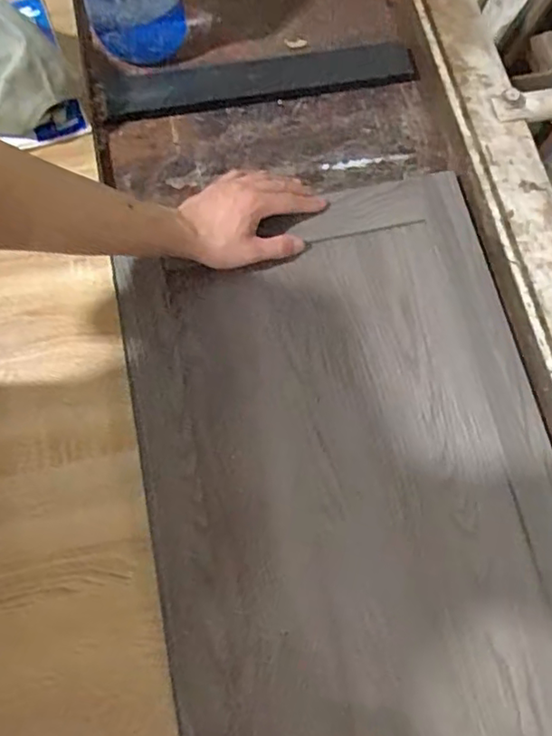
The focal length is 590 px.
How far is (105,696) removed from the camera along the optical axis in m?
0.506

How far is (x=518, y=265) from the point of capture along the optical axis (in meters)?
0.589

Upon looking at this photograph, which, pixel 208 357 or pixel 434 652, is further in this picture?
pixel 208 357

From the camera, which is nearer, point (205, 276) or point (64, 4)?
point (205, 276)

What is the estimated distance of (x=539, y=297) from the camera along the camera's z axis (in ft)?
1.939

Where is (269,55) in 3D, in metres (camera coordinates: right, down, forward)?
(-0.005, -0.375, 0.712)

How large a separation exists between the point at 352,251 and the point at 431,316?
4.43 inches

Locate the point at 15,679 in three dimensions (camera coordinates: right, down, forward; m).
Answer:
(-0.208, 0.255, 0.509)

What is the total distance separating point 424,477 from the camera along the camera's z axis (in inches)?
22.14

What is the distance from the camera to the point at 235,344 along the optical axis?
599 millimetres

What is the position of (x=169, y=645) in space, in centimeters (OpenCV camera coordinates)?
(-8.8, 23.7, 51.5)

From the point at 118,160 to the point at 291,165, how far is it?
192 mm

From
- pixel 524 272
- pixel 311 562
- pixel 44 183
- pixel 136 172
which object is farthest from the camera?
pixel 136 172

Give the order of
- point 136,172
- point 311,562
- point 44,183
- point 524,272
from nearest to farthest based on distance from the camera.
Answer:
1. point 44,183
2. point 311,562
3. point 524,272
4. point 136,172

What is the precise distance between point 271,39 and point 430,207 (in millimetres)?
287

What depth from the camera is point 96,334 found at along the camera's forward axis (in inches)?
23.70

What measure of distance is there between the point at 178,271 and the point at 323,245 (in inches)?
6.09

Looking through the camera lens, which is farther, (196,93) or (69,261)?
(196,93)

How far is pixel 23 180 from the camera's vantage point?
0.467m

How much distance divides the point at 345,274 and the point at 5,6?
0.407m

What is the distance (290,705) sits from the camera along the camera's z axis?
0.501m

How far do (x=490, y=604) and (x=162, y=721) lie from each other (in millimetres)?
298

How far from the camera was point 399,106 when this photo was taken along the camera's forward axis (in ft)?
2.308
